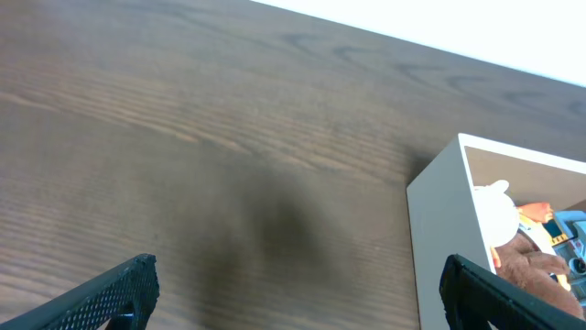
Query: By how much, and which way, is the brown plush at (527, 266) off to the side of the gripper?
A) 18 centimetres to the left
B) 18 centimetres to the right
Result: B
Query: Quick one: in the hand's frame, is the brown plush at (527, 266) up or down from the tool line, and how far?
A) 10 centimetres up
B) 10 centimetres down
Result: B
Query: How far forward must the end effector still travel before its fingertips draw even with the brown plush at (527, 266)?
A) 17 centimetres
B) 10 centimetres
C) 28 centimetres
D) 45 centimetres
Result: B
